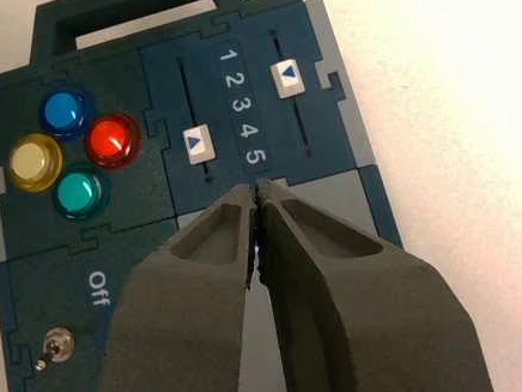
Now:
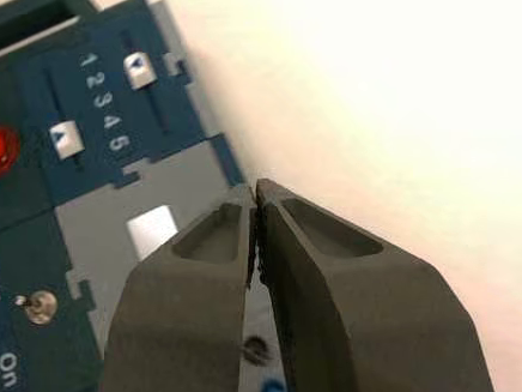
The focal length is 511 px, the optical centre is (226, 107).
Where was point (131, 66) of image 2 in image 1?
[281, 74]
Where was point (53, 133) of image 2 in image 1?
[187, 137]
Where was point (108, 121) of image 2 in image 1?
[245, 130]
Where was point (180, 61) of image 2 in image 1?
[333, 73]
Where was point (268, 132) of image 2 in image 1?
[396, 151]
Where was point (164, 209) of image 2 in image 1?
hidden
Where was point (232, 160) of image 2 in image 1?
[383, 197]
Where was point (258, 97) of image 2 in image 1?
[388, 110]
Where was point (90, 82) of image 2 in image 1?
[228, 81]
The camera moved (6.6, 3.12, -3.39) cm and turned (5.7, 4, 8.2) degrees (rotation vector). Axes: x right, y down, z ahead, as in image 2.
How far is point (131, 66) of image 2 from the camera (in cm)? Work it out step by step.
In image 1: (281, 74)
Lens distortion: small
Corrected for the turn = (281, 74) rotated by (-5.7, -4, -8.2) degrees = (244, 120)
Parallax in x = 244 - 131 = 113 px
Pixels from centre = 244 - 226 = 18 px
Depth = (focal length * move right - pixels from centre * move ahead) / parallax = (511 * 6.6 - 18 * (-3.39)) / 113 = (3372.6 - (-61.02)) / 113 = 3433.62 / 113 = 30.4 cm
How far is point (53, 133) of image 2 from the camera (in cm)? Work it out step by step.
In image 1: (187, 137)
Lens distortion: small
Corrected for the turn = (187, 137) rotated by (-5.7, -4, -8.2) degrees = (159, 197)
Parallax in x = 159 - 53 = 106 px
Pixels from centre = 159 - 226 = -67 px
Depth = (focal length * move right - pixels from centre * move ahead) / parallax = (511 * 6.6 - (-67) * (-3.39)) / 106 = (3372.6 - 227.13) / 106 = 3145.47 / 106 = 29.7 cm
